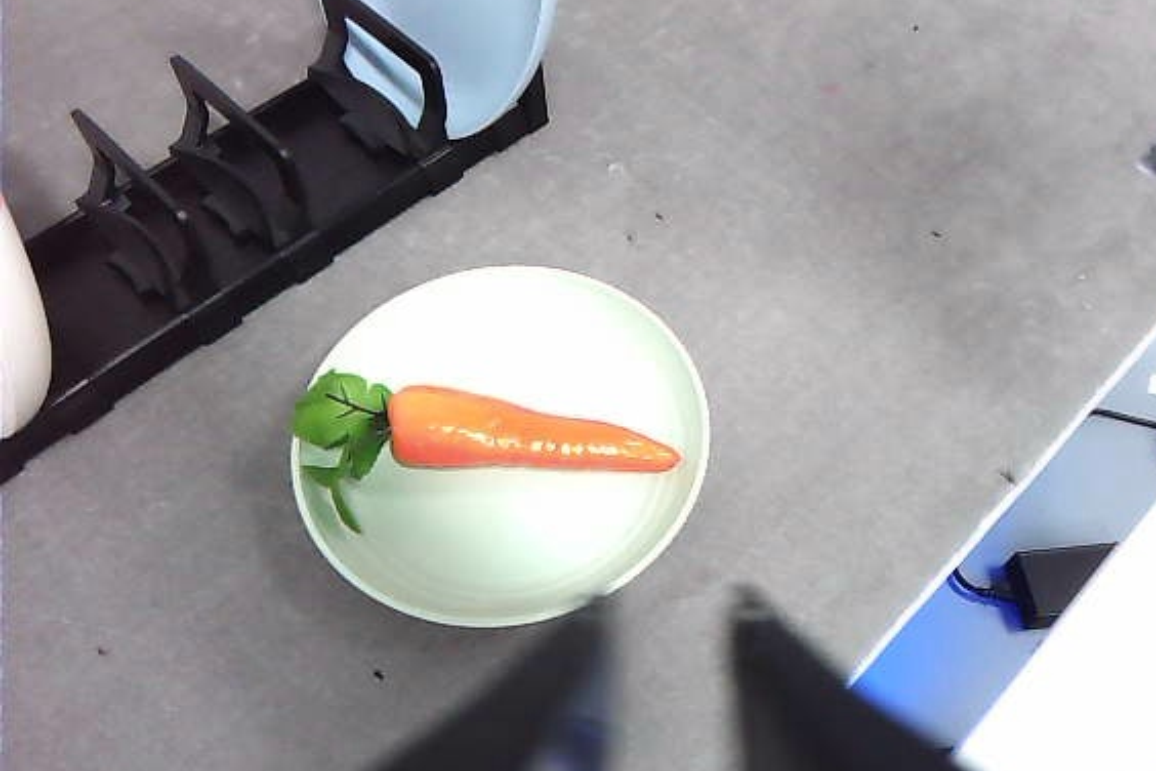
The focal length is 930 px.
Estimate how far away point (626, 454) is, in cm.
45.6
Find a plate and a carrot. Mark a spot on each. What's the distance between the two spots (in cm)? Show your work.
Plate: pixel (480, 548), depth ~ 44.6 cm
Carrot: pixel (443, 427), depth ~ 44.8 cm
Offset in the image plane ~ 6.1 cm
Depth offset = 44.8 - 44.6 = 0.2 cm
Straight-line distance = sqrt(offset in the image plane**2 + depth offset**2) = sqrt(6.1**2 + 0.2**2) = 6.1 cm
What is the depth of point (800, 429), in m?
0.486
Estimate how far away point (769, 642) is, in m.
0.110
